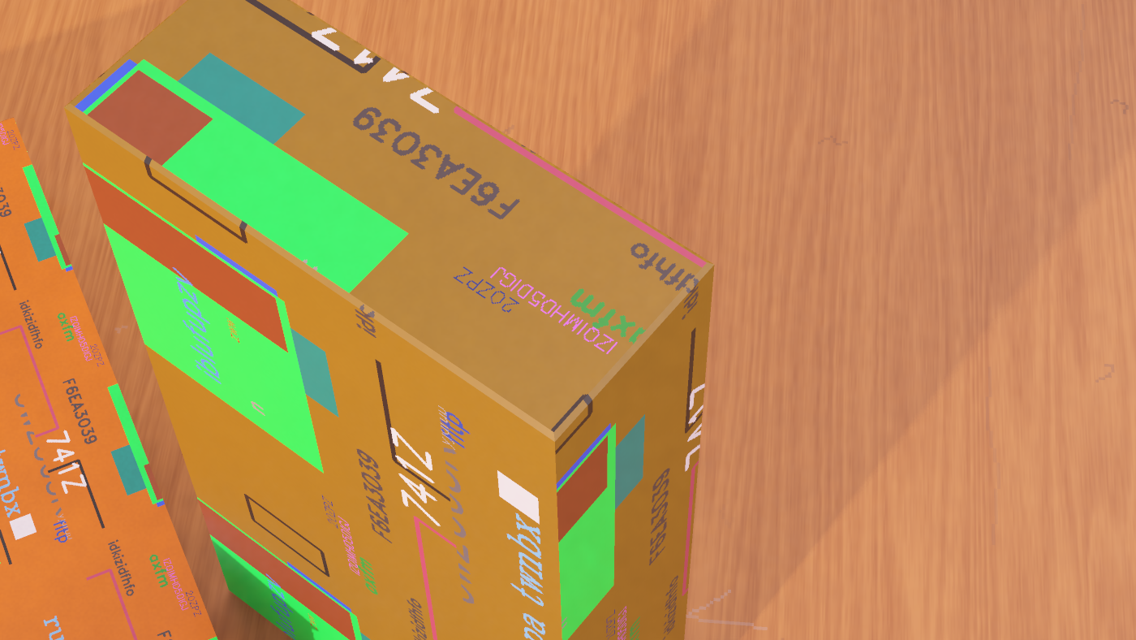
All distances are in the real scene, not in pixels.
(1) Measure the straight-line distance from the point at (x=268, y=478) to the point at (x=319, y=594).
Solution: 4.2 cm
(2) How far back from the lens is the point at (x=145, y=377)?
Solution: 50.8 cm
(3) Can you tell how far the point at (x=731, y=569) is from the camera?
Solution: 47.8 cm
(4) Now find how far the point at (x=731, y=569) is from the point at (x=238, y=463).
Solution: 12.9 cm
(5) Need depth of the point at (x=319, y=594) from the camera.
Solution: 43.0 cm
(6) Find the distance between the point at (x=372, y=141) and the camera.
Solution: 32.4 cm
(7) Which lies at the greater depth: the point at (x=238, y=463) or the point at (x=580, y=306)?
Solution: the point at (x=238, y=463)
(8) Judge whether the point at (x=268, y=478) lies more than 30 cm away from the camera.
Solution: yes
